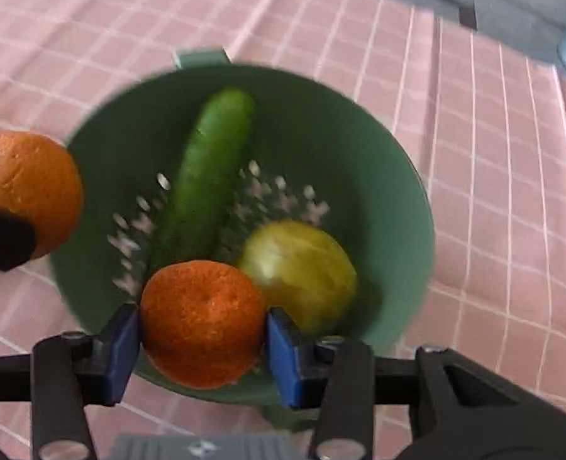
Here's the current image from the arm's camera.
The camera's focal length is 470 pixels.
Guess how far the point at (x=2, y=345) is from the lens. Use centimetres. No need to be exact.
Looks like 24 centimetres.

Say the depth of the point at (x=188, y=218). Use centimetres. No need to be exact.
24 centimetres.

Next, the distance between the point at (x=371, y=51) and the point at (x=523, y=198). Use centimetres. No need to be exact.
Close to 20 centimetres.

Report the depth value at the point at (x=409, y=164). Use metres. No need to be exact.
I'd estimate 0.25 metres.

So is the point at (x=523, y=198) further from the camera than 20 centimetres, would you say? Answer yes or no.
yes

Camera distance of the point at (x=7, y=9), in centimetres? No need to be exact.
About 38 centimetres from the camera.

